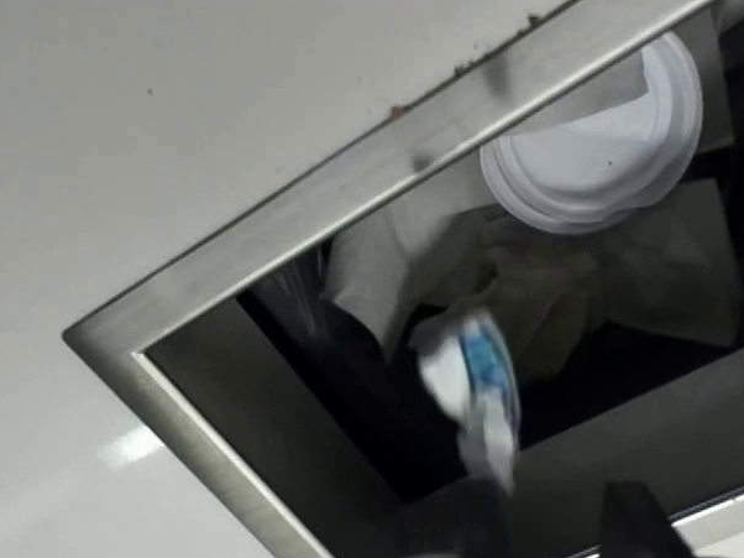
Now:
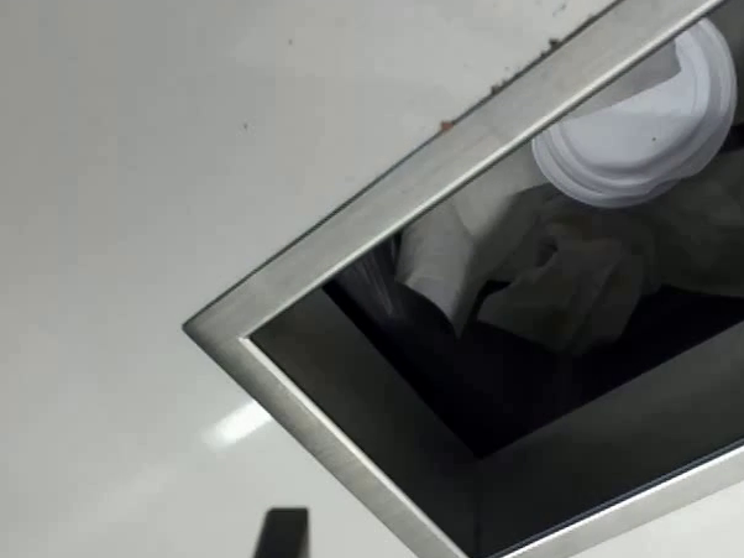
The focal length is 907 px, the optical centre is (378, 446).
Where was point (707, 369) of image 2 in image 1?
[665, 417]
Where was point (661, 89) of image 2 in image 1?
[622, 109]
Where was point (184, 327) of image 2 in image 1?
[65, 335]
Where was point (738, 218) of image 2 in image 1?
[693, 254]
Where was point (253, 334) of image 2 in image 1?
[151, 349]
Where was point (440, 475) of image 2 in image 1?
[362, 522]
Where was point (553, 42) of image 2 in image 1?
[532, 19]
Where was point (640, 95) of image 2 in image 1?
[599, 114]
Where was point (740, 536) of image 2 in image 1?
out of view
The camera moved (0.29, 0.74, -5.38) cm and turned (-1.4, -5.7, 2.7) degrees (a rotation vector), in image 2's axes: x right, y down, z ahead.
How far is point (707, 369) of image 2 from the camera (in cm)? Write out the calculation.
Match in image 1: (665, 417)
Lens distortion: small
Without the rotation = (665, 417) rotated by (1.4, 5.7, -2.7) degrees = (766, 377)
Disparity in x = 766 − 707 = 59 px
Pixels from centre = 766 − 378 = 388 px
Depth = (focal length × move right − pixels from centre × move ahead) / disparity = (907 × 0.29 − 388 × (-5.38)) / 59 = (263.03 − (-2087.44)) / 59 = 2350.47 / 59 = 39.8 cm
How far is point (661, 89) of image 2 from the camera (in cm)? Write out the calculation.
Match in image 1: (622, 109)
Lens distortion: small
Without the rotation = (622, 109) rotated by (1.4, 5.7, -2.7) degrees = (707, 58)
Disparity in x = 707 − 661 = 46 px
Pixels from centre = 707 − 378 = 329 px
Depth = (focal length × move right − pixels from centre × move ahead) / disparity = (907 × 0.29 − 329 × (-5.38)) / 46 = (263.03 − (-1770.02)) / 46 = 2033.05 / 46 = 44.2 cm
